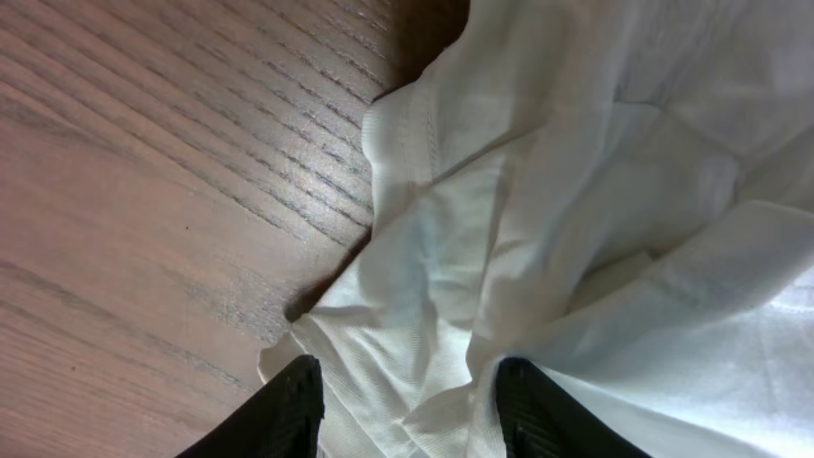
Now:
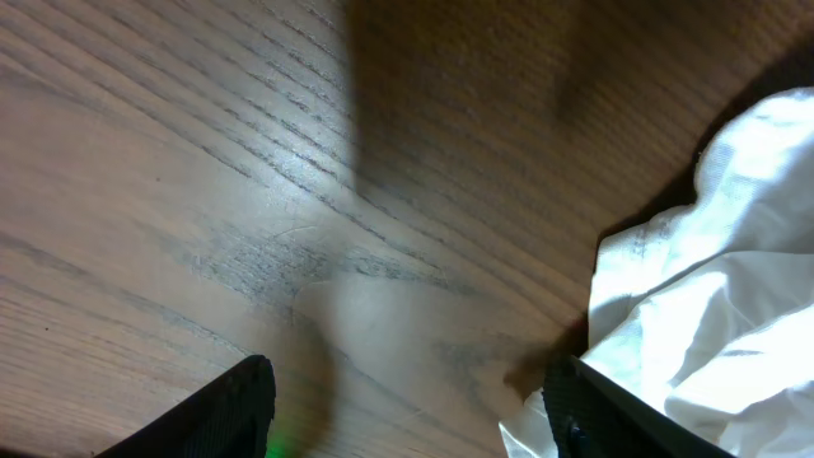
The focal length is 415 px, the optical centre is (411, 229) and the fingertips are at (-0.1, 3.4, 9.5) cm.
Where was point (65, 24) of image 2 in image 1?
[101, 74]
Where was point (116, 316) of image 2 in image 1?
[142, 359]
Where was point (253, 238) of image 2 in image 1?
[282, 289]
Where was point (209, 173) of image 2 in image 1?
[239, 223]
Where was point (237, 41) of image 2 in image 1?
[272, 91]
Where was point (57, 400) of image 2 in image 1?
[81, 436]
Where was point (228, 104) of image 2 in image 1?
[261, 155]
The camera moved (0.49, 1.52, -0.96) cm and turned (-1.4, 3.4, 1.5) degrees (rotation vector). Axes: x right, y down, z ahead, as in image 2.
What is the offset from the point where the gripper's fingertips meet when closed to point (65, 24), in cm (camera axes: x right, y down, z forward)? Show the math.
Same point in image 1: (101, 74)
Lens distortion: small
Without the rotation = (101, 74) rotated by (1.4, -3.4, -1.5) degrees = (53, 63)
Parallax in y = 63 - 24 = 39 px
Pixels from centre = 63 - 229 = -166 px
Depth = (focal length * move down - pixels from centre * move ahead) / parallax = (415 * 1.52 - (-166) * (-0.96)) / 39 = (630.8 - 159.36) / 39 = 471.44 / 39 = 12.1 cm
Right of the camera: about -10.2 cm
Down from the camera: about -6.1 cm
Offset = (right, down, depth) - fingertips = (-10.2, -6.1, 12.1) - (-0.1, 3.4, 9.5) = (-10.1, -9.5, 2.6) cm
Between the fingers? no
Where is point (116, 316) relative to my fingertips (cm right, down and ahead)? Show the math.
Same point in image 1: (142, 359)
Lens distortion: small
Without the rotation = (142, 359) rotated by (1.4, -3.4, -1.5) degrees = (111, 361)
Parallax in y = 361 - 316 = 45 px
Pixels from centre = 361 - 229 = 132 px
Depth = (focal length * move down - pixels from centre * move ahead) / parallax = (415 * 1.52 - 132 * (-0.96)) / 45 = (630.8 - (-126.72)) / 45 = 757.52 / 45 = 16.8 cm
Right of the camera: about -12.1 cm
Down from the camera: about 3.6 cm
Offset = (right, down, depth) - fingertips = (-12.1, 3.6, 16.8) - (-0.1, 3.4, 9.5) = (-12.0, 0.2, 7.3) cm
Between the fingers? no
